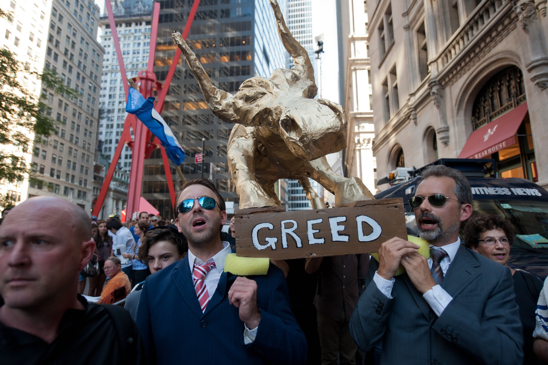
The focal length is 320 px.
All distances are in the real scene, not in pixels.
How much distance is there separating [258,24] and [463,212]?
206ft

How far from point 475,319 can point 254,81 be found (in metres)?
1.92

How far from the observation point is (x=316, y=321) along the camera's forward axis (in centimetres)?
370

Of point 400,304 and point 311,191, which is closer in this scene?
point 400,304

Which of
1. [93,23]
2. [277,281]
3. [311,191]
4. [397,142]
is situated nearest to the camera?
[277,281]

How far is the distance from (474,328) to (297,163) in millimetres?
1575

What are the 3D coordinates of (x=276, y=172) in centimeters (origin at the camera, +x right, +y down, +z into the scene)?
(2, -9, 282)

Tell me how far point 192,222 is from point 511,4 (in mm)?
10759

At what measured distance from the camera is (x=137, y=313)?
1.70 m

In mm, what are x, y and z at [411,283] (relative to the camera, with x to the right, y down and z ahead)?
(709, 517, 1632)

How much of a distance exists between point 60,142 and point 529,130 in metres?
62.6

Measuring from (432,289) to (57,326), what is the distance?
1550 mm

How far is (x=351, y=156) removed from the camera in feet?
120

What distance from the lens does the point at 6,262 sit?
99 centimetres

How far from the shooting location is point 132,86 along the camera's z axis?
13344mm

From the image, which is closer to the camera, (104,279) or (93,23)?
(104,279)

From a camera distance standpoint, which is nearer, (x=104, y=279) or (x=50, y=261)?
(x=50, y=261)

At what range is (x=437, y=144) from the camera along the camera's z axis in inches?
513

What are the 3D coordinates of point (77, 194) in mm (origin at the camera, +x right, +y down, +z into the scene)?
(-36089, 2231, 58062)

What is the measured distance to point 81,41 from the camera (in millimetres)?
61094

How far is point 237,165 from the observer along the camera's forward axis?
2.34 meters

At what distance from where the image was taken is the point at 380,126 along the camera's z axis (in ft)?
66.7

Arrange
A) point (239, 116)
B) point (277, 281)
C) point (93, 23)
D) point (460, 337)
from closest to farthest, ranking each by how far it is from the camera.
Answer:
point (460, 337) < point (277, 281) < point (239, 116) < point (93, 23)
